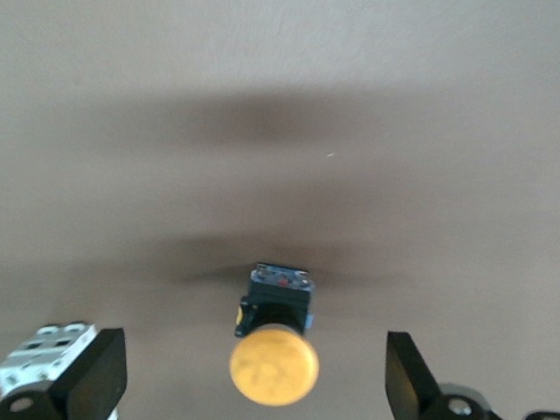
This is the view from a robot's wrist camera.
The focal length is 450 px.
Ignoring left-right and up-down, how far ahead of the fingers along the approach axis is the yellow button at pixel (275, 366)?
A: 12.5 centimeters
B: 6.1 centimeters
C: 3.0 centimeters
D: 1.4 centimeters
C
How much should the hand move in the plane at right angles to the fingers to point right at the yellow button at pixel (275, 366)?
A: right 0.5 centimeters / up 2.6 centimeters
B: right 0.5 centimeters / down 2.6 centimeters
B
